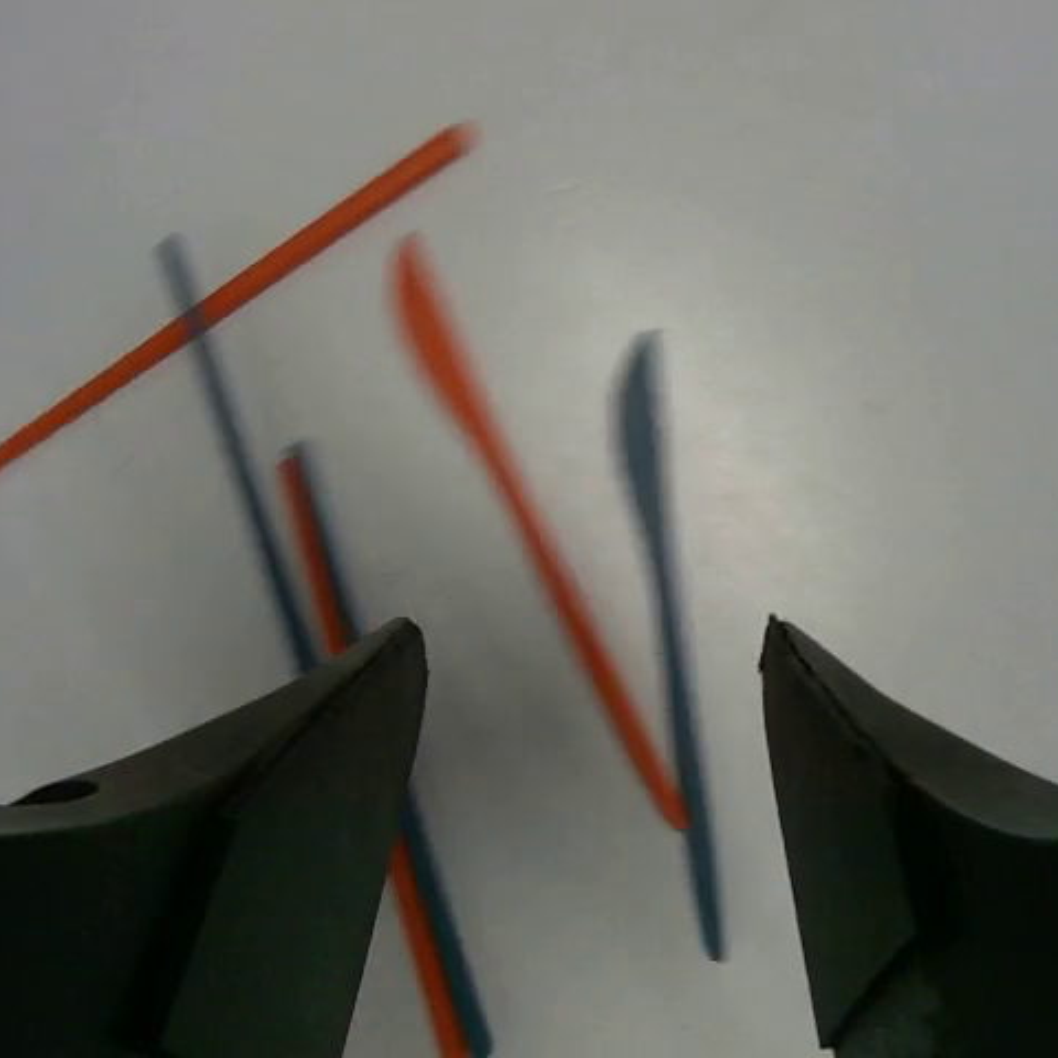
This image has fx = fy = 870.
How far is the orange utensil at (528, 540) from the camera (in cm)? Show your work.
True size ≈ 16.7 cm
Opposite edges: (394, 254), (642, 781)
Size in pixels = sqrt((642 - 394)^2 + (781 - 254)^2) = 582 px
Depth = focal length * true size / size in pixels = 870 * 16.7 / 582 = 25.0 cm
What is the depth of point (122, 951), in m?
0.061
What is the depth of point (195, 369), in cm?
23.6
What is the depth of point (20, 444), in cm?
23.2
